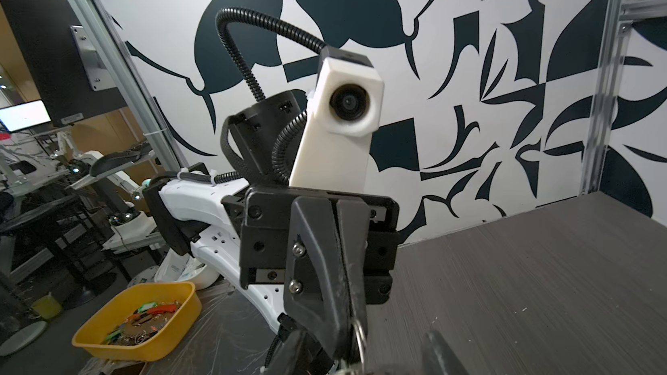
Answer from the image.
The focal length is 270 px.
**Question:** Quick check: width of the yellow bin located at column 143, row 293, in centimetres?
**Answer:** Around 25.5 cm

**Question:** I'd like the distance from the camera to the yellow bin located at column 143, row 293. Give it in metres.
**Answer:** Around 0.699 m

